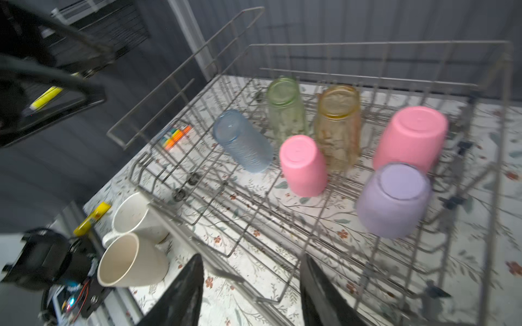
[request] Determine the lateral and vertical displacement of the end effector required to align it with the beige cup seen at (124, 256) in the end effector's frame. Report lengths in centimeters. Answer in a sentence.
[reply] In the gripper's own frame, pointing the fingers straight at the beige cup seen at (124, 256) calls for a shift of 25 cm to the left and 24 cm down.
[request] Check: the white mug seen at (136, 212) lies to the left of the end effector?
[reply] Yep
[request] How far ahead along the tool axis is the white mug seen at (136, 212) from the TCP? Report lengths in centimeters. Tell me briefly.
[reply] The white mug seen at (136, 212): 28 cm.
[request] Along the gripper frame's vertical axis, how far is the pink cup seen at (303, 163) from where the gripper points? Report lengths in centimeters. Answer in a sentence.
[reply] The gripper's vertical error to the pink cup seen at (303, 163), expressed in its own frame, is 4 cm down.
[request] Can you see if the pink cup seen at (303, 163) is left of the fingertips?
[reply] Nope
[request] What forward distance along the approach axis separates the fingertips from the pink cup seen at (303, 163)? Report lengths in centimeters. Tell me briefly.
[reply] 18 cm or so.
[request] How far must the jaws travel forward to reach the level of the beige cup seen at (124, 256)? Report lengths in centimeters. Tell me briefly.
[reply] The beige cup seen at (124, 256): 18 cm.
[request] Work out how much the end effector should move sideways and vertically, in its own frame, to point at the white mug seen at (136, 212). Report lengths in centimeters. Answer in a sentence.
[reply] Move 27 cm to the left and 22 cm down.
